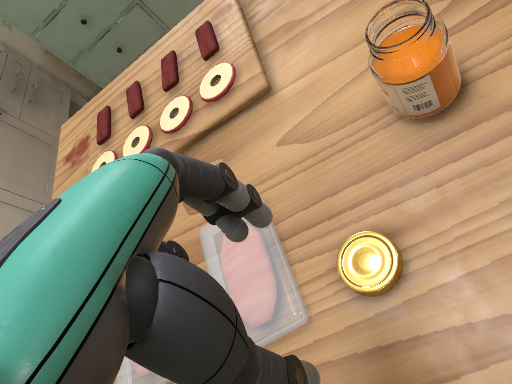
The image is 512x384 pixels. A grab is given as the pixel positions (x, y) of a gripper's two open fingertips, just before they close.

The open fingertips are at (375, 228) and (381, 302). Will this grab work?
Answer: Yes

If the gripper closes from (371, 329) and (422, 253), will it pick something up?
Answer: No

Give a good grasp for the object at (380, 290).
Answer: [[345, 298], [396, 230]]

